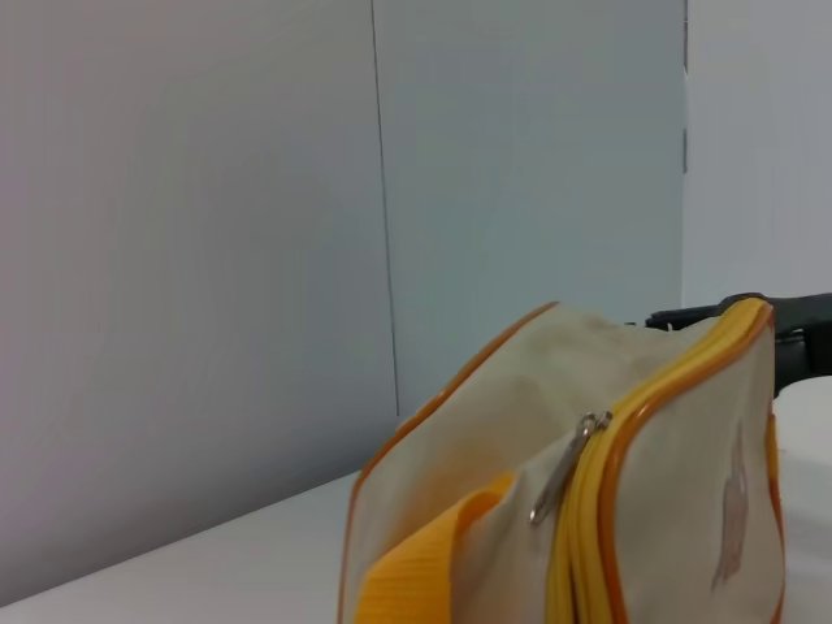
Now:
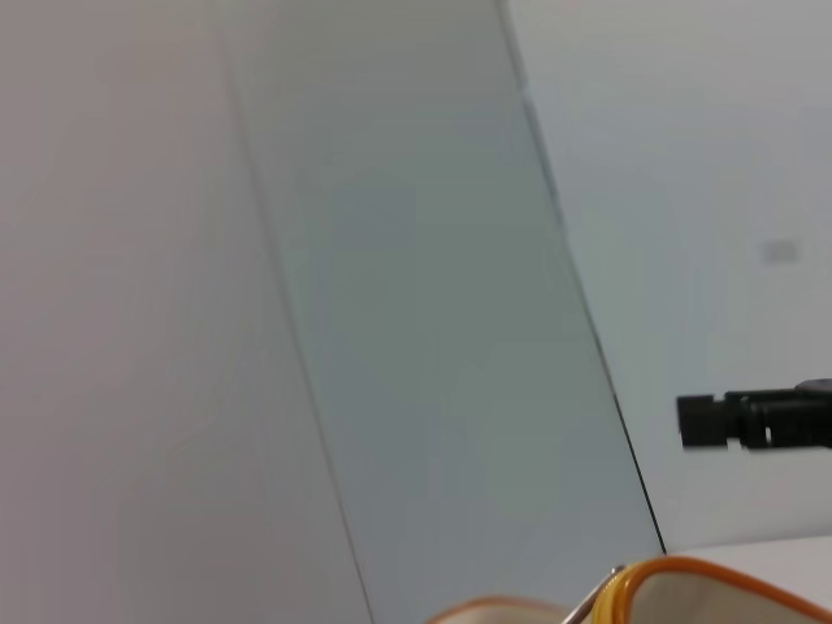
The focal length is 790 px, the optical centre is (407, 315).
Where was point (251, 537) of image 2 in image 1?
[289, 193]
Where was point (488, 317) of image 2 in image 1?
[578, 49]
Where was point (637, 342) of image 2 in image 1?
[726, 121]
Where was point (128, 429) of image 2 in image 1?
[183, 42]
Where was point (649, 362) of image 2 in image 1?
[731, 145]
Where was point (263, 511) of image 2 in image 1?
[305, 172]
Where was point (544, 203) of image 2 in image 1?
out of view
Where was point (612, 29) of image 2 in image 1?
out of view
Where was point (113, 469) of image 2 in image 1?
[164, 79]
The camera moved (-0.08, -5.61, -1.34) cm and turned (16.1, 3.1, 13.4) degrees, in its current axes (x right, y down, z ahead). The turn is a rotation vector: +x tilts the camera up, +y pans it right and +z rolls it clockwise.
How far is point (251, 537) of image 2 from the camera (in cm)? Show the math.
Match in image 1: (289, 193)
Lens distortion: small
Without the rotation = (289, 193) rotated by (-16.1, -3.1, -13.4) degrees = (246, 451)
Parallax in y = 451 - 537 = -86 px
Pixels from centre = 451 - 315 = 136 px
Depth = (focal length * move down - pixels from centre * move ahead) / parallax = (790 * (-5.61) - 136 * (-1.34)) / (-86) = (-4431.9 - (-182.24)) / (-86) = -4249.66 / (-86) = 49.4 cm
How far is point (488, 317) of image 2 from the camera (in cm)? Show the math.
Match in image 1: (578, 49)
Lens distortion: small
Without the rotation = (578, 49) rotated by (-16.1, -3.1, -13.4) degrees = (489, 255)
Parallax in y = 255 - 317 = -62 px
Pixels from centre = 255 - 315 = -60 px
Depth = (focal length * move down - pixels from centre * move ahead) / parallax = (790 * (-5.61) - (-60) * (-1.34)) / (-62) = (-4431.9 - 80.4) / (-62) = -4512.3 / (-62) = 72.8 cm
